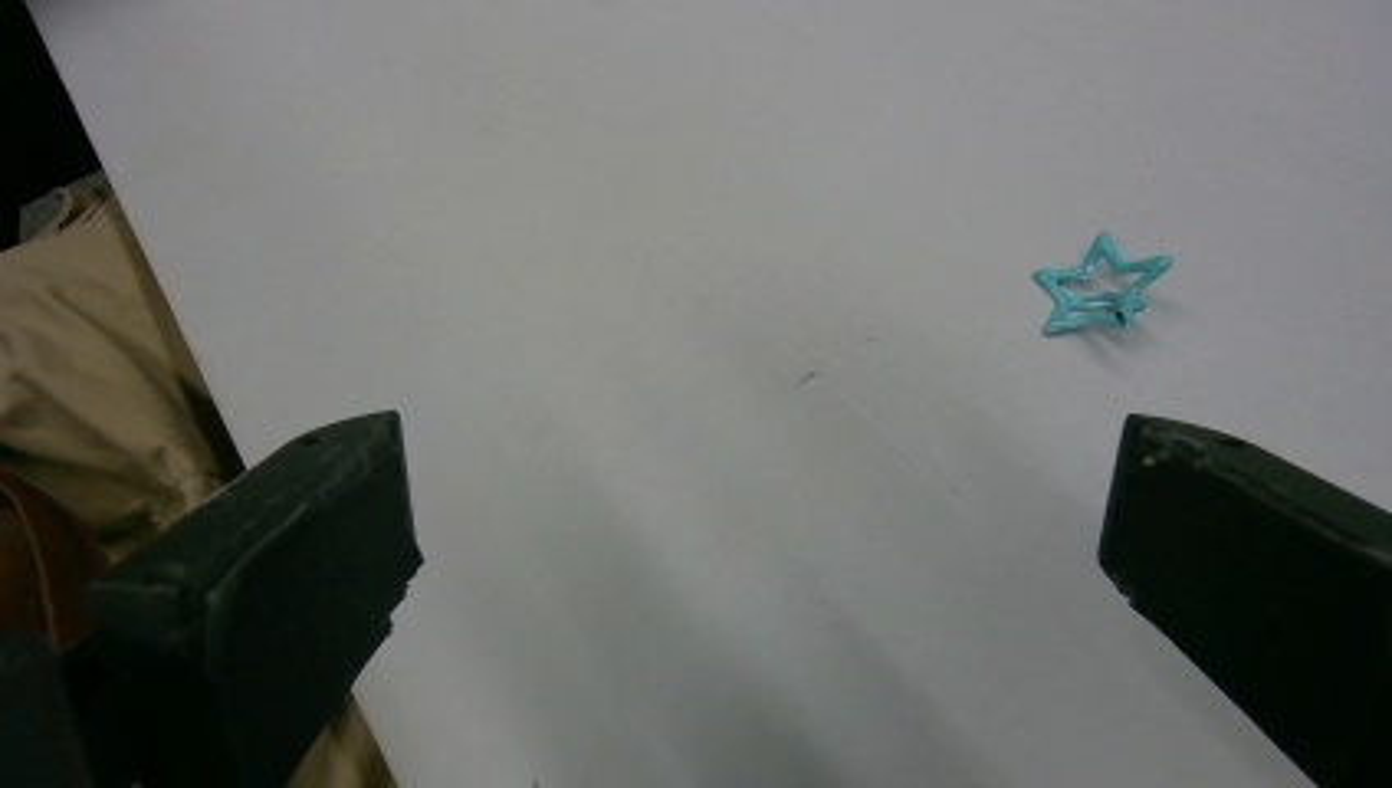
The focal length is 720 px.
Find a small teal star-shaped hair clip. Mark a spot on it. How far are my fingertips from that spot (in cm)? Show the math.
Where the fingertips would meet: pixel (751, 434), depth ≈ 11.2 cm
Small teal star-shaped hair clip: pixel (1085, 310), depth ≈ 17.0 cm
Ahead = object depth - fingertip depth = 17.0 - 11.2 = 5.8 cm
Right of the fingertips ≈ 8.5 cm
Down from the fingertips ≈ -2.6 cm
Total distance = √(ahead² + right² + down²) = √(5.8² + 8.5² + (-2.6)²) = 10.6 cm
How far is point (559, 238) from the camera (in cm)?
20.7
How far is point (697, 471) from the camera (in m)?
0.16
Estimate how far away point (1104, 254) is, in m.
0.17
